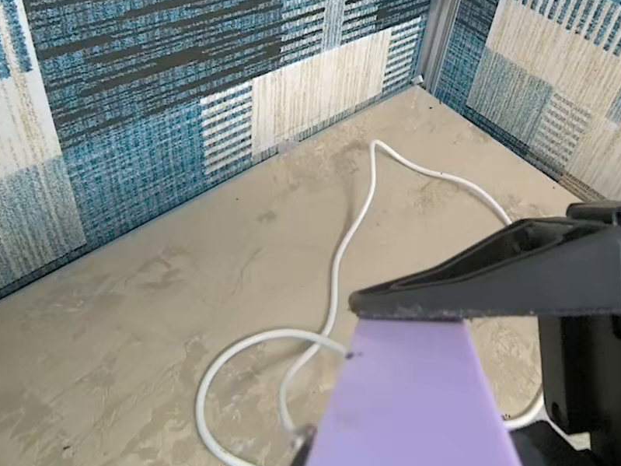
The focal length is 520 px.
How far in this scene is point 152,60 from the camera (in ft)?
1.693

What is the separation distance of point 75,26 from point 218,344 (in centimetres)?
28.1

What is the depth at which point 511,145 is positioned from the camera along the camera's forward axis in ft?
2.675

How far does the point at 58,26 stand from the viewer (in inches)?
17.17

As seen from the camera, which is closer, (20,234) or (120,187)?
(20,234)

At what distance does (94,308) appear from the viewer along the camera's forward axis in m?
0.544

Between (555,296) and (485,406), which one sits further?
(555,296)

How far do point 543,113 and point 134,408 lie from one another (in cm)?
63.3

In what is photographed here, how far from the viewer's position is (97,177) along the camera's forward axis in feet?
1.806

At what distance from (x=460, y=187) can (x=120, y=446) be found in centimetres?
46.0

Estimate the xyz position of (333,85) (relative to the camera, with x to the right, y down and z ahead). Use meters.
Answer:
(0.035, -0.196, 0.729)

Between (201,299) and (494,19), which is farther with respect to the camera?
(494,19)

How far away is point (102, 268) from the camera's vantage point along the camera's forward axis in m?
0.573

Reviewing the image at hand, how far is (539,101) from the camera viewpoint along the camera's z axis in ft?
2.417

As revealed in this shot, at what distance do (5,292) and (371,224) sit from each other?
0.358 m

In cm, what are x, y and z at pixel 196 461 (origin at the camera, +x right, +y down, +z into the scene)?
(-8.2, 16.5, 46.4)

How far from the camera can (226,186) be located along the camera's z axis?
65.4 centimetres
